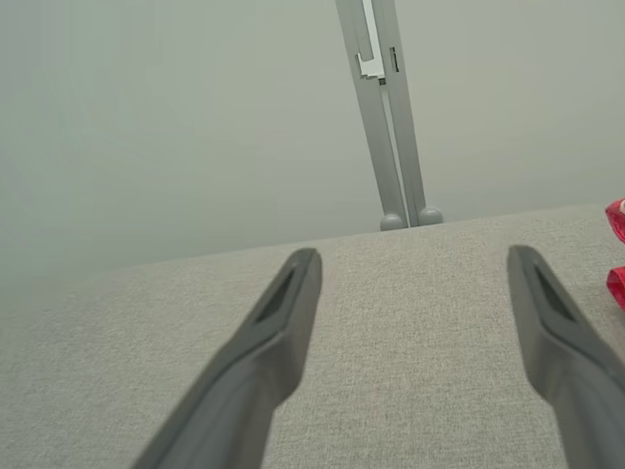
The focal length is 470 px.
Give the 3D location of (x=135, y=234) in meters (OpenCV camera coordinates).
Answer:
(-0.308, -0.001, 0.892)

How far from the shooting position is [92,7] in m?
0.696

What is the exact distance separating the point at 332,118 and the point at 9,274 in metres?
0.719

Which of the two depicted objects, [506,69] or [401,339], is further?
[506,69]

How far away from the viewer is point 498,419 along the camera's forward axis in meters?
0.242

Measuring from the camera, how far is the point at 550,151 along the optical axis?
0.669 m

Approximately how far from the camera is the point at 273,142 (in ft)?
2.467

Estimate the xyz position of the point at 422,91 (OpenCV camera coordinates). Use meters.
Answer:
(0.163, -0.213, 0.669)

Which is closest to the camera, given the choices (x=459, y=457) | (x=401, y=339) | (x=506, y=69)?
(x=459, y=457)

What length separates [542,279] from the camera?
87 millimetres

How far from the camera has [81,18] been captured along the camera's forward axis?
70.8 cm

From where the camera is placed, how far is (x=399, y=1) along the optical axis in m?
0.614

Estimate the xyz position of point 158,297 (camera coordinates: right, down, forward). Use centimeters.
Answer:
(-14.1, 5.9, 46.7)

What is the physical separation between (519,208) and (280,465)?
0.611 m

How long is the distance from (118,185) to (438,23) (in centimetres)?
58.3

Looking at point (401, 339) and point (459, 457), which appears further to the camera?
point (401, 339)

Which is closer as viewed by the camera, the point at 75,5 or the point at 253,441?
the point at 253,441

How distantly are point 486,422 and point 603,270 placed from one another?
16.4cm

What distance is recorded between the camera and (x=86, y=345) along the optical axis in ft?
1.384

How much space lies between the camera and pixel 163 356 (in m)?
0.377

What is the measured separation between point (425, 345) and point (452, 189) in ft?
1.587

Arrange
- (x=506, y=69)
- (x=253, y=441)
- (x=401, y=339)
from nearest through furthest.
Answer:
(x=253, y=441)
(x=401, y=339)
(x=506, y=69)

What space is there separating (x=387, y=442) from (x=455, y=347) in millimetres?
78
